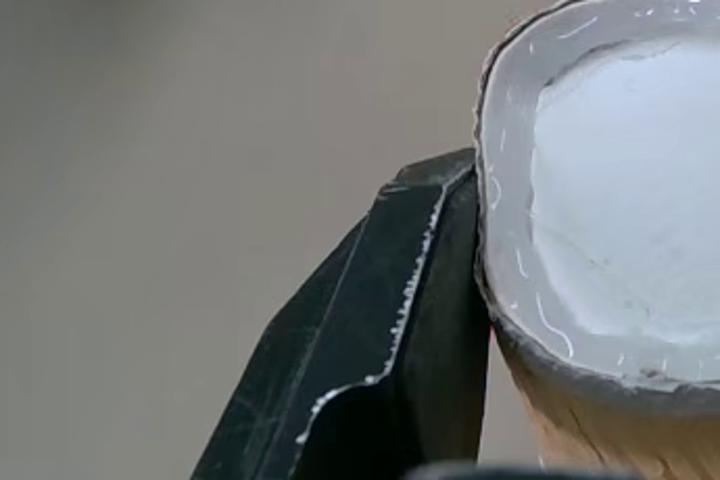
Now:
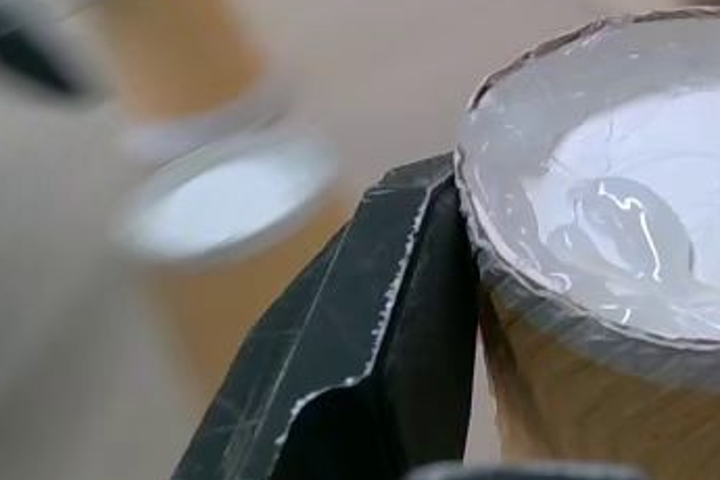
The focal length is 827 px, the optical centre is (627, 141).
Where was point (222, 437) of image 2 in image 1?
on the gripper
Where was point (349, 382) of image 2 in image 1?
on the gripper
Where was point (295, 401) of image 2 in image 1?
on the gripper
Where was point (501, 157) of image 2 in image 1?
moved
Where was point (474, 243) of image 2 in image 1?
on the gripper
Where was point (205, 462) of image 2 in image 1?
on the gripper
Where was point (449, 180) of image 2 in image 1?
on the gripper
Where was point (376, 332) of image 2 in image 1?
on the gripper
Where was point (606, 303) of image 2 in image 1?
moved
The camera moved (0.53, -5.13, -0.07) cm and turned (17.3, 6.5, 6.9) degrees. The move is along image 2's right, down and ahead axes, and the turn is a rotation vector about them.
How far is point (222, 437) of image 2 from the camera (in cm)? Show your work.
Same point in image 1: it moves with the camera, so can't triangulate
Depth ~ 5.9 cm
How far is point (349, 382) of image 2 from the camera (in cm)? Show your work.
Same point in image 1: it moves with the camera, so can't triangulate
Depth ~ 6.0 cm
